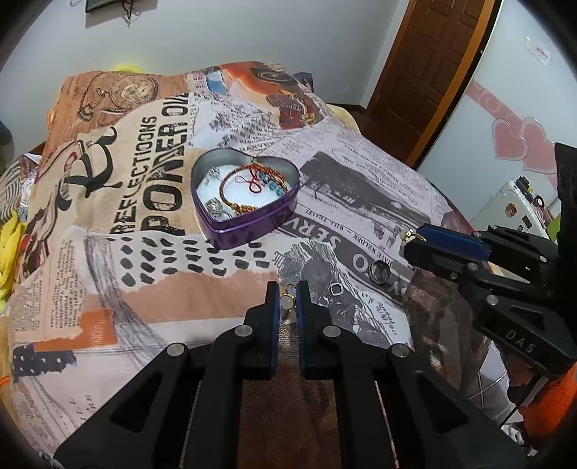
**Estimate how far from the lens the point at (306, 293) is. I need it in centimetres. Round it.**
Roughly 11 centimetres.

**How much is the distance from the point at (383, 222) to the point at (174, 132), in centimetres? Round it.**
Approximately 28 centimetres.

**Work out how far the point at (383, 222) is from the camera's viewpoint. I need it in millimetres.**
213 millimetres.

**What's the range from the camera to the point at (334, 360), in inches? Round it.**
Depth: 3 inches.

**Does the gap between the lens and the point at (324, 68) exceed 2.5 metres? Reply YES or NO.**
NO

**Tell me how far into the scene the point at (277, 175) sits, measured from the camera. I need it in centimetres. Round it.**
I'd say 20 centimetres.

